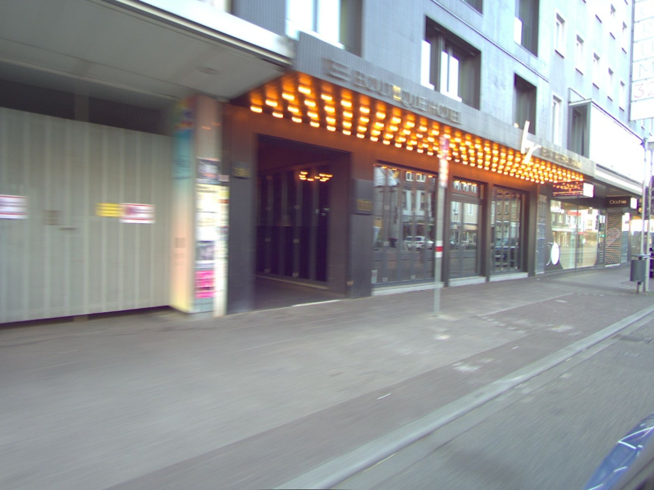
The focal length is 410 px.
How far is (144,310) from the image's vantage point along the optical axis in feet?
22.5

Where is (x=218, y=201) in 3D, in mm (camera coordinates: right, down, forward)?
(-1783, -685, 6548)

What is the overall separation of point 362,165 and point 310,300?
3.00 m

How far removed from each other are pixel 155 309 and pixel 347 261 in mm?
3964

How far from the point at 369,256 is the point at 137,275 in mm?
4800

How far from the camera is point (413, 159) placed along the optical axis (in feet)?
33.0

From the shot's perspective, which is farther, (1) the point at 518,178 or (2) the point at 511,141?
(1) the point at 518,178

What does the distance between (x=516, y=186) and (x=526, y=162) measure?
9.15 feet

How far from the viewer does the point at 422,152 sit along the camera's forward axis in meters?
10.2

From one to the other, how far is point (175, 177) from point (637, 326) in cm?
848

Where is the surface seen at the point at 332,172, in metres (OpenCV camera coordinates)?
(0.12, -1.57, 9.07)

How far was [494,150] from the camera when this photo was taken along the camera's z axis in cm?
1030

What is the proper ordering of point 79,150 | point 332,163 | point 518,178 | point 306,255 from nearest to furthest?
point 79,150 < point 332,163 < point 306,255 < point 518,178

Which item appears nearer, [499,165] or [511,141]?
[511,141]

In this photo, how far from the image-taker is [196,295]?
20.7 ft

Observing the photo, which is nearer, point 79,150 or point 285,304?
point 79,150

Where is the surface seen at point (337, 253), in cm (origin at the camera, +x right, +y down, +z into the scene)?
(22, 18, 900)

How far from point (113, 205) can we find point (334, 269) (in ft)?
15.4

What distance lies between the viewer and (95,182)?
5922 millimetres

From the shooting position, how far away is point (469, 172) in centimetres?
1199

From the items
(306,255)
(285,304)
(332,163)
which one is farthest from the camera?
(306,255)

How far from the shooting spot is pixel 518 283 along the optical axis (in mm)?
12509

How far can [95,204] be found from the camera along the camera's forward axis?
5.93m
